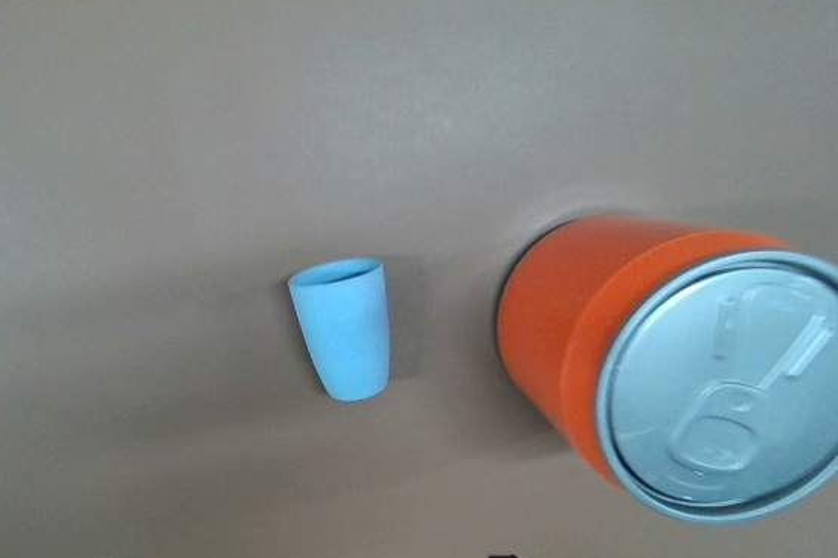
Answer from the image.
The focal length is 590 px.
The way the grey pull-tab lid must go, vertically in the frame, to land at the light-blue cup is up.
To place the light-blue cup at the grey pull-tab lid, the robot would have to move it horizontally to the right in the image.
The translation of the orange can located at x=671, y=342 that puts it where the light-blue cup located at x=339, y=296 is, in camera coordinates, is 19 cm left, 4 cm up and 12 cm forward.
